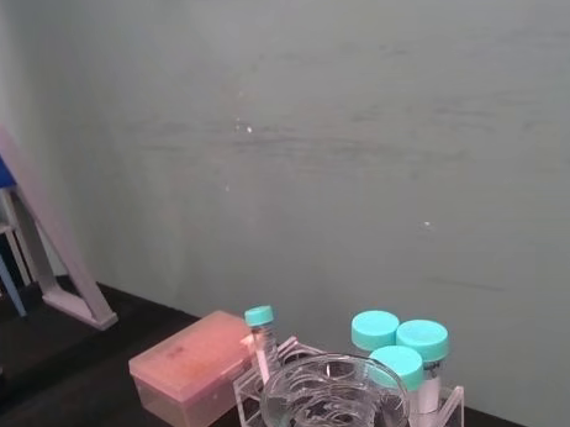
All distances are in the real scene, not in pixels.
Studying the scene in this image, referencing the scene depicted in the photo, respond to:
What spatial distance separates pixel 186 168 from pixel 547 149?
2.191 feet

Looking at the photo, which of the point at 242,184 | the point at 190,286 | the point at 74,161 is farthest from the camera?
the point at 74,161

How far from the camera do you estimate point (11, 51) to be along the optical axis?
128.8cm

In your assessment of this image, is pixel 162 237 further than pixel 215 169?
Yes

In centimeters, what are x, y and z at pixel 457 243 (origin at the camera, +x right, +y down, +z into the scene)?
(24.3, 4.3, 67.7)

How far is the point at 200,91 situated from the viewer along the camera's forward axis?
0.904 metres

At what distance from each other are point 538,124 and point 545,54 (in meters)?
0.076

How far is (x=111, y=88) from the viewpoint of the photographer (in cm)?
107.0

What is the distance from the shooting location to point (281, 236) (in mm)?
894

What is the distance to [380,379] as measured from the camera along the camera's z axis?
144mm

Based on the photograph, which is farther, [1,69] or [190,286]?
[1,69]

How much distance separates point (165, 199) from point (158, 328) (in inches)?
20.00

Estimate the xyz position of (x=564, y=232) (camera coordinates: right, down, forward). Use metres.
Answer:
(0.343, 0.023, 0.583)

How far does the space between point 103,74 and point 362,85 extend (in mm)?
638

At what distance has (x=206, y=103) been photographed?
35.48 inches

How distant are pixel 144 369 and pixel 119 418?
6.5cm

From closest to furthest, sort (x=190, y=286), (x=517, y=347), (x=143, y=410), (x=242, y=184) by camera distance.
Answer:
1. (x=143, y=410)
2. (x=517, y=347)
3. (x=242, y=184)
4. (x=190, y=286)

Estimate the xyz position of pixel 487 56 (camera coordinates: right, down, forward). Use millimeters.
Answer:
(241, -186, 578)

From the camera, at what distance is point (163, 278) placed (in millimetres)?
1203

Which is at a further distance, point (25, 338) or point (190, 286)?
point (190, 286)

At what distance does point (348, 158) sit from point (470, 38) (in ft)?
0.788

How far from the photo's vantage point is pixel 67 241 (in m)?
0.619

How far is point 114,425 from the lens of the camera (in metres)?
0.451
